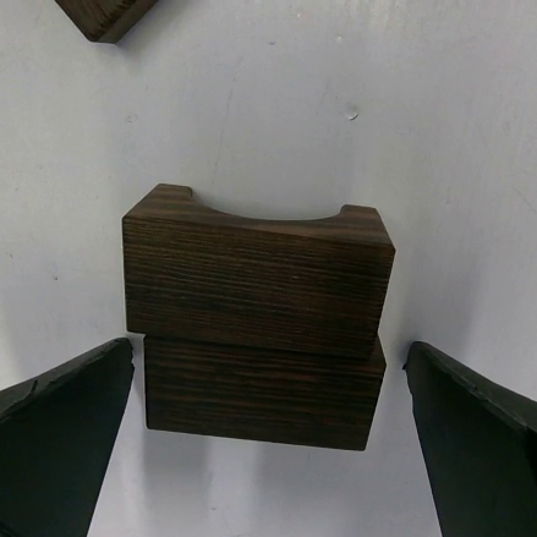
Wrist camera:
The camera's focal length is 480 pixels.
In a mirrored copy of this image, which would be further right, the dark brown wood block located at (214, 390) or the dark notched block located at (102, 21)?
the dark notched block
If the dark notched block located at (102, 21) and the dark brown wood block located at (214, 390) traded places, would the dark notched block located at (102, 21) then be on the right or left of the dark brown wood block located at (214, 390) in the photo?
right
